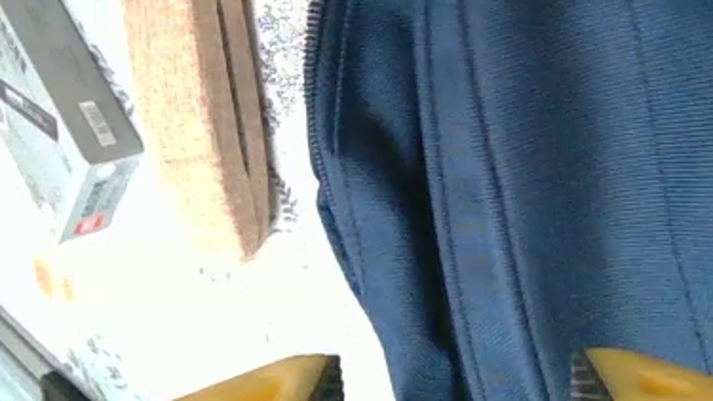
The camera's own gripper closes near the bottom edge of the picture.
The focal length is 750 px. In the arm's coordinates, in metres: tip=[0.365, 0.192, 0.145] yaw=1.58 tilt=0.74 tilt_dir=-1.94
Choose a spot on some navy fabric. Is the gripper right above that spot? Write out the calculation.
Navy fabric: pixel (525, 113)
Where the gripper would land: (649, 255)
Offset right in the image ≈ -0.023 m
Offset up in the image ≈ 0.024 m
Image right, in the arm's axes = (cos(yaw), sin(yaw)) = (cos(1.58), sin(1.58)) = (-0.009, 1.000)
Image up, in the arm's axes = (-sin(yaw), cos(yaw)) = (-1.000, -0.009)
Move = offset right · image right + offset up · image up = -0.023 · (-0.009, 1.000) + 0.024 · (-1.000, -0.009) = (-0.024, -0.023) m
Target = tip + move = (0.365, 0.192) + (-0.024, -0.023) = (0.341, 0.169) m
Length of the move = √((-0.024)² + (-0.023)²) = 0.033 m
Lined up (within 0.02 m)? 0.033 ≥ 0.02, so no
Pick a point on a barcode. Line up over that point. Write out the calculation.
Barcode: pixel (90, 109)
Where the gripper would land: (649, 255)
Offset right in the image ≈ -0.355 m
Offset up in the image ≈ -0.023 m (as if seen from straight overhead; perspective puts the point's pixel above the landing spot)
Image right, in the arm's axes = (cos(yaw), sin(yaw)) = (cos(1.58), sin(1.58)) = (-0.009, 1.000)
Image up, in the arm's axes = (-sin(yaw), cos(yaw)) = (-1.000, -0.009)
Move = offset right · image right + offset up · image up = -0.355 · (-0.009, 1.000) + (-0.023) · (-1.000, -0.009) = (0.026, -0.355) m
Target = tip + move = (0.365, 0.192) + (0.026, -0.355) = (0.391, -0.163) m
Length of the move = √(0.026² + (-0.355)²) = 0.356 m
Lined up to begin with (within 0.02 m)? 0.356 ≥ 0.02, so no
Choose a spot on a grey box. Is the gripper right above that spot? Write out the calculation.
Grey box: pixel (73, 141)
Where the gripper would land: (649, 255)
Offset right in the image ≈ -0.345 m
Offset up in the image ≈ -0.037 m (as if seen from straight overhead; perspective puts the point's pixel above the landing spot)
Image right, in the arm's axes = (cos(yaw), sin(yaw)) = (cos(1.58), sin(1.58)) = (-0.009, 1.000)
Image up, in the arm's axes = (-sin(yaw), cos(yaw)) = (-1.000, -0.009)
Move = offset right · image right + offset up · image up = -0.345 · (-0.009, 1.000) + (-0.037) · (-1.000, -0.009) = (0.040, -0.345) m
Target = tip + move = (0.365, 0.192) + (0.040, -0.345) = (0.405, -0.153) m
Length of the move = √(0.040² + (-0.345)²) = 0.347 m
Lined up (within 0.02 m)? 0.347 ≥ 0.02, so no
